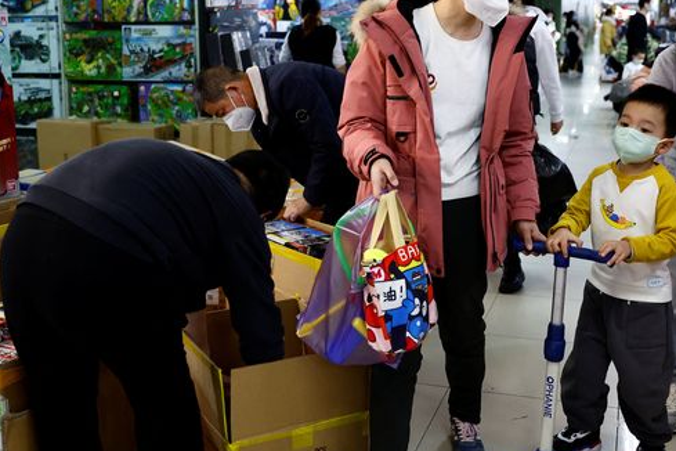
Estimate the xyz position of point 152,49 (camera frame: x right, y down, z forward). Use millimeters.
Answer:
(-1364, -1300, 6160)

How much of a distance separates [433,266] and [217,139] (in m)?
3.49

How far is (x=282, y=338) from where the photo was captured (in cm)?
229

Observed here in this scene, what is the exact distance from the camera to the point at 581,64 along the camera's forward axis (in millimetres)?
21187

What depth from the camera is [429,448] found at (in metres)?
2.79

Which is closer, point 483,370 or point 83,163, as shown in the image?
point 83,163

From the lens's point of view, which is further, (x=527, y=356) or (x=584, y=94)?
(x=584, y=94)

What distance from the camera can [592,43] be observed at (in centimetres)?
3720

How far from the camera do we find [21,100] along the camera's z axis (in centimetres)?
659

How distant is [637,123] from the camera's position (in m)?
2.36

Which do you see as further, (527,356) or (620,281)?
(527,356)

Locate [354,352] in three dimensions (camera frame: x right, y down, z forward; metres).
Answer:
(0.04, 0.33, 2.20)

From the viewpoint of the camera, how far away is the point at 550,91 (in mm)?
4089

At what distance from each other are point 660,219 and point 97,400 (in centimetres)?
169

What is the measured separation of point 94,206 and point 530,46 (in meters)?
2.75

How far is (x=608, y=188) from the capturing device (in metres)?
2.41

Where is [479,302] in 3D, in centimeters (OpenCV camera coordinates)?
(42, 23, 248)

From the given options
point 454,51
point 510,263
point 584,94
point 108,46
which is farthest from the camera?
point 584,94

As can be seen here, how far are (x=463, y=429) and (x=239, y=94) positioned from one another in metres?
1.46

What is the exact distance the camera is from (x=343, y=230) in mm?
2149

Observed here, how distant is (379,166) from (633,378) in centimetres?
100

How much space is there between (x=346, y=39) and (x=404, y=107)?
28.3ft

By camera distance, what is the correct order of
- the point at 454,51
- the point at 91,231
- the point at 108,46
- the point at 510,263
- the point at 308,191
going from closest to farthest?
1. the point at 91,231
2. the point at 454,51
3. the point at 308,191
4. the point at 510,263
5. the point at 108,46
